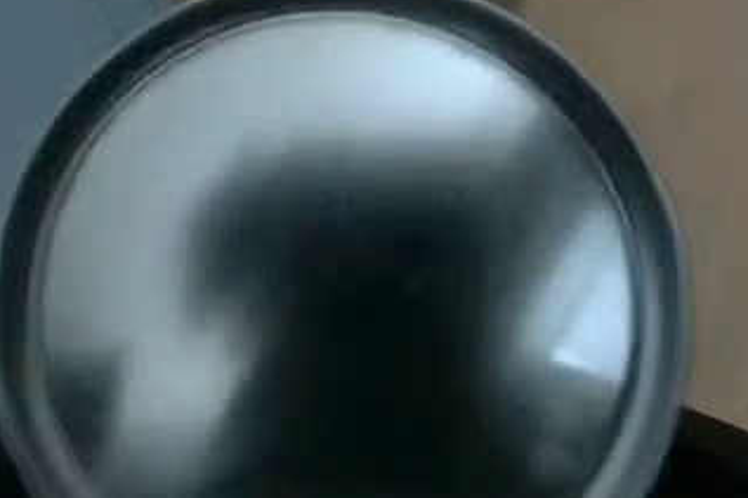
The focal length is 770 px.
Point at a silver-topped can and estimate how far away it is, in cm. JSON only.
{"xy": [340, 300], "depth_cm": 7.6}
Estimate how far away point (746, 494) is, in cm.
7.5
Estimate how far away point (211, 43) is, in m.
0.078
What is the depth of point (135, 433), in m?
0.076
